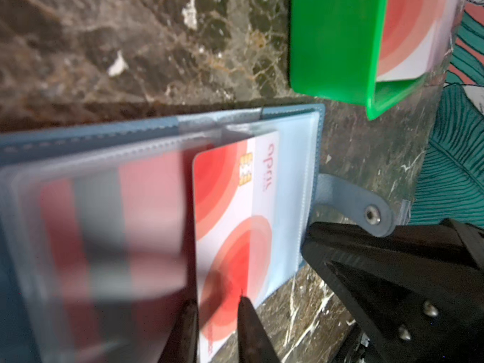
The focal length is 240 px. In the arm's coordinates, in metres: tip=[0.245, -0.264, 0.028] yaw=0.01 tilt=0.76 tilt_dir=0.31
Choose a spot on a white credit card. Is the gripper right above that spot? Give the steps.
White credit card: at (234, 220)
Where the gripper would land: (207, 303)
Gap right in the picture ~ 0.014 m
Gap up in the picture ~ 0.031 m
Picture right, in the arm's axes = (cos(yaw), sin(yaw)) = (cos(0.01), sin(0.01)) = (1.000, 0.010)
Picture up, in the arm's axes = (-sin(yaw), cos(yaw)) = (-0.010, 1.000)
Move = gap right * picture right + gap up * picture up = 0.014 * (1.000, 0.010) + 0.031 * (-0.010, 1.000) = (0.014, 0.031) m
New position = tip + move = (0.245, -0.264) + (0.014, 0.031) = (0.259, -0.233) m
Distance to move = sqrt(0.014**2 + 0.031**2) = 0.034 m
Lined up (within 0.02 m)? 0.034 >= 0.02, so no
